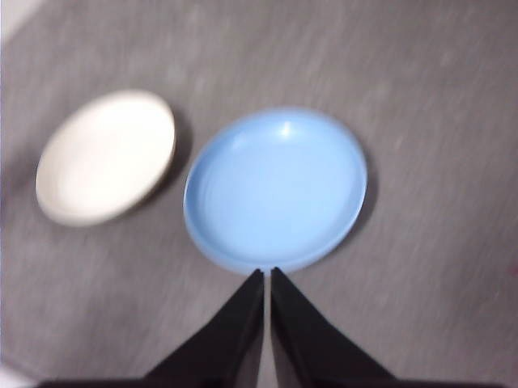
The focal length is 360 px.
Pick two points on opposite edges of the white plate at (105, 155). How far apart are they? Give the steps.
Physical span: about 20.0 cm
Edges: (39, 203), (173, 114)
Apparent span = sqrt((173 - 39)^2 + (203 - 114)^2) = 161 px
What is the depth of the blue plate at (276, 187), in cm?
38.4
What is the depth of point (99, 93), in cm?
57.7
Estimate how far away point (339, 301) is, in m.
0.34
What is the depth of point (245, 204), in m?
0.41
